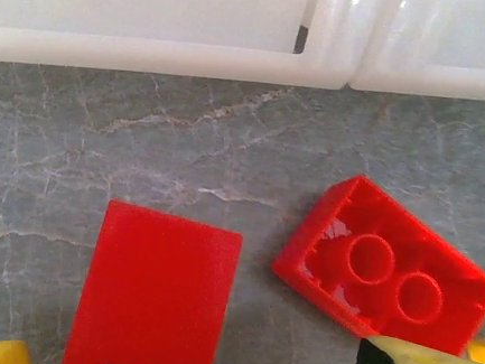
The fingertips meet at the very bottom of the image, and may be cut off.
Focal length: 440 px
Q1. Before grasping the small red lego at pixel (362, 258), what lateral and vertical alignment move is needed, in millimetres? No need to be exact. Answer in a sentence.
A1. You'd go 46 millimetres right and 7 millimetres up.

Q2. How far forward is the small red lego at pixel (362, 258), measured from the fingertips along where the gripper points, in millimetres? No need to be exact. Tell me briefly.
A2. About 30 millimetres, forward only.

